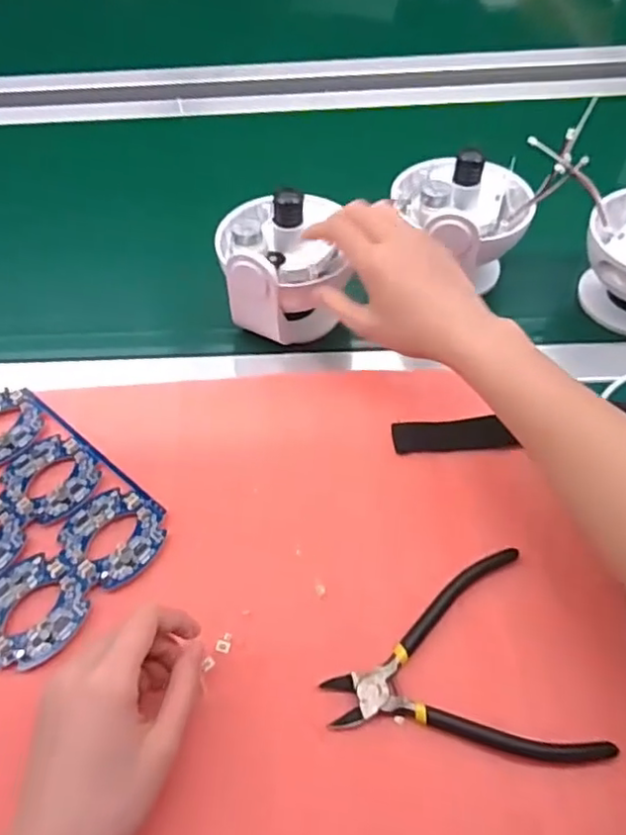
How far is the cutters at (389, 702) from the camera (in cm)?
36.0
